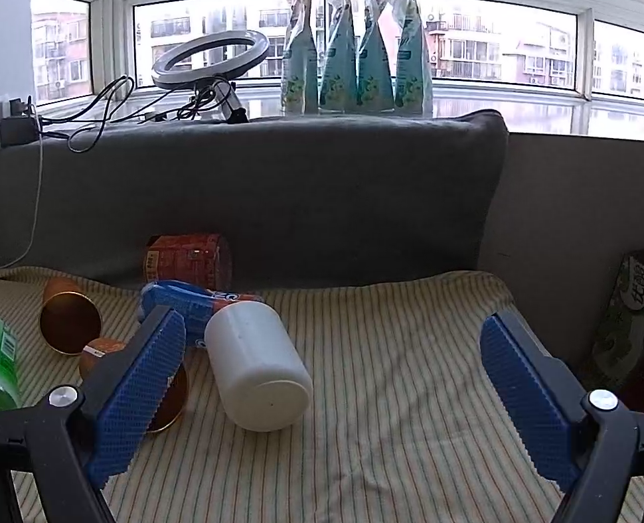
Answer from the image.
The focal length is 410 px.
Depth of pixel x=156, y=43 from the viewer (meters)?
1.095 m.

Checking: how far is pixel x=462, y=280 from my camera right now (meters)?
0.477 m.

What's the camera's distance to pixel x=190, y=496 (meters)?
0.246 m.

